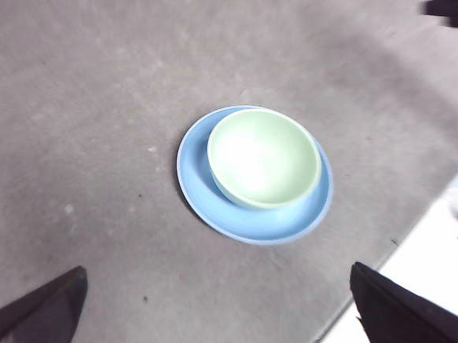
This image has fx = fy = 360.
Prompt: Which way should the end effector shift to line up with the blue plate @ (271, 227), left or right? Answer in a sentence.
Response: With the gripper as reference, the blue plate @ (271, 227) sits to the right.

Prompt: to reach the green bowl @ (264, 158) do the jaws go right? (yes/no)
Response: yes

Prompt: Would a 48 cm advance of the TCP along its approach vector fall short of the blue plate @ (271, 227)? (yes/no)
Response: no

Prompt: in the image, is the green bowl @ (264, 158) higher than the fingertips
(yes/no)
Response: Yes.

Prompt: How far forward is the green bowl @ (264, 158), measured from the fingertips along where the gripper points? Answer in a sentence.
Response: The approach depth from the fingertips to the green bowl @ (264, 158) is about 14.3 in.

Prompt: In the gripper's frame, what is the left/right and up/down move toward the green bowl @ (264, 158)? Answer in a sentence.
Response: To center the green bowl @ (264, 158) on the tool axis, the gripper moves 2.3 in right and 2.4 in down.

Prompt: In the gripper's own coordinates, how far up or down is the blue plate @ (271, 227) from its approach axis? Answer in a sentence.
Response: For the arm to point straight at the blue plate @ (271, 227), its up/down shift in the gripper's frame is 5.0 in down.

